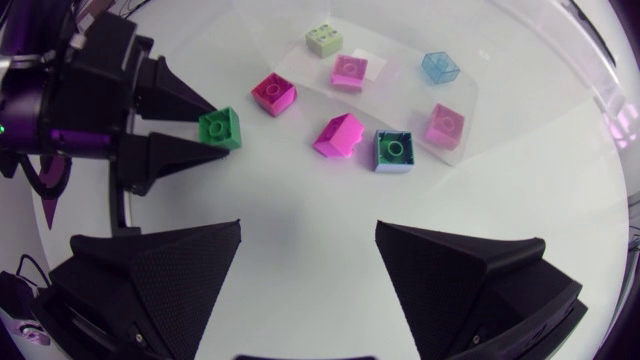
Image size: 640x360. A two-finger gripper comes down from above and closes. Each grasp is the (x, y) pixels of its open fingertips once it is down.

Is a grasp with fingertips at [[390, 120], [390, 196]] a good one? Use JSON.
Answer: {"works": true}

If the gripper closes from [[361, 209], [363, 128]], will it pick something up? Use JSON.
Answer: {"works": false, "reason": "slips"}

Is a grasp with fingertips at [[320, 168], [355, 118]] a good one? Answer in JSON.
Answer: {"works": true}

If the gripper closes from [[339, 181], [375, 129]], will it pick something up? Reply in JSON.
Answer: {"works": false, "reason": "blocked"}

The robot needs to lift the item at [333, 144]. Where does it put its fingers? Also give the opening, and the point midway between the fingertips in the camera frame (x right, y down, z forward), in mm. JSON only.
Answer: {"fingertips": [[305, 174], [369, 113]], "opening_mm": 83, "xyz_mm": [25, -23, 198]}

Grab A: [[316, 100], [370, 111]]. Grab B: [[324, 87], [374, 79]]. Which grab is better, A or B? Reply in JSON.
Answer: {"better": "B", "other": "misses"}

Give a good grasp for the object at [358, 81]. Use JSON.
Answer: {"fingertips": [[324, 75], [374, 84]]}

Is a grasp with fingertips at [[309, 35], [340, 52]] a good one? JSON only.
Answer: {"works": true}

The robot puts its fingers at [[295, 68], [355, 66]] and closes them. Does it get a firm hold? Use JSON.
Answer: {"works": false, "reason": "misses"}

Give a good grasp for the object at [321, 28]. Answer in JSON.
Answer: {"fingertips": [[297, 44], [350, 42]]}

